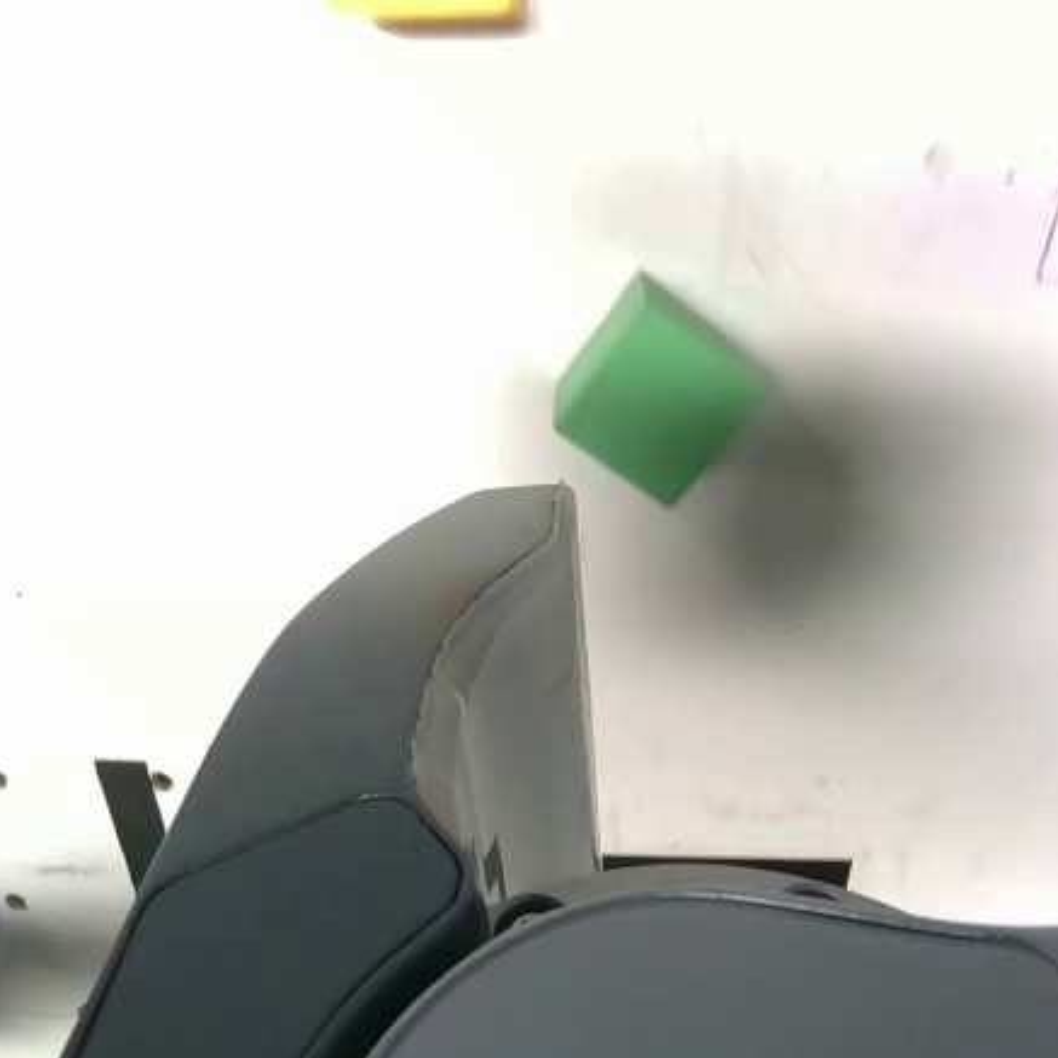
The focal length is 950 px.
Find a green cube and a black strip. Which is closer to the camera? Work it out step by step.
Green cube: at (659, 393), depth ~ 23.7 cm
Black strip: at (122, 775), depth ~ 35.5 cm
Comparison: 23.7 < 35.5
Closer to the camera: green cube
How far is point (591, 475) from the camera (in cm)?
29.1
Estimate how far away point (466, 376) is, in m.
0.276
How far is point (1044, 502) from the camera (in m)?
0.292
